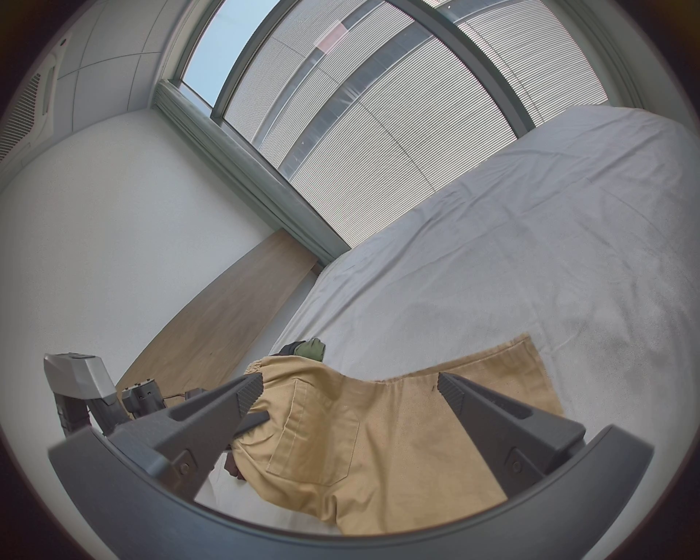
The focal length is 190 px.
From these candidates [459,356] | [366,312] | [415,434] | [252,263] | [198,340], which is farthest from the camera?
[252,263]

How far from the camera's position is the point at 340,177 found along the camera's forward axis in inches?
45.03

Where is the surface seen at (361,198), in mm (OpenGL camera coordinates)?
(83, 533, -1187)

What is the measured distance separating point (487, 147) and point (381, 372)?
1222mm

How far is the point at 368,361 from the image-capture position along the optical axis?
379 millimetres

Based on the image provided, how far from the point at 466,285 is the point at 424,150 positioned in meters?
0.96

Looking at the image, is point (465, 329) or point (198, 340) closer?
point (465, 329)

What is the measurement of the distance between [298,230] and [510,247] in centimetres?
128.5

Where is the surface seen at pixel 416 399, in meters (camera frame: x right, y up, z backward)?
(0.089, -0.157, -0.217)

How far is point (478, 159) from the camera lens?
0.81m

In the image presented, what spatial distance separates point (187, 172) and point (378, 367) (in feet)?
5.83

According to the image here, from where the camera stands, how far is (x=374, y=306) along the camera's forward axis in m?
0.52

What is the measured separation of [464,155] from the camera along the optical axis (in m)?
0.83

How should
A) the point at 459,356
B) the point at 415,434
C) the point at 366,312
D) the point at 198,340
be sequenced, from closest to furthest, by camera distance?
the point at 415,434, the point at 459,356, the point at 366,312, the point at 198,340

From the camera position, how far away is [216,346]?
2.545 ft

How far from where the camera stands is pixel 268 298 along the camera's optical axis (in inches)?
42.52

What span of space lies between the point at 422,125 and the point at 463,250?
89.4 centimetres

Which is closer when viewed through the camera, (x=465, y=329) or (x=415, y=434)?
(x=415, y=434)

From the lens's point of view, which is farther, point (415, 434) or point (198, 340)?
point (198, 340)

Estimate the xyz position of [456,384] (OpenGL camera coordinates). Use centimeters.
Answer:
(4.9, -4.7, -7.2)

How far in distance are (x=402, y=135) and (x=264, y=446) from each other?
51.07 inches

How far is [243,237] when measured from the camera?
3.953 feet

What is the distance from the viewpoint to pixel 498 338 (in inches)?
8.21
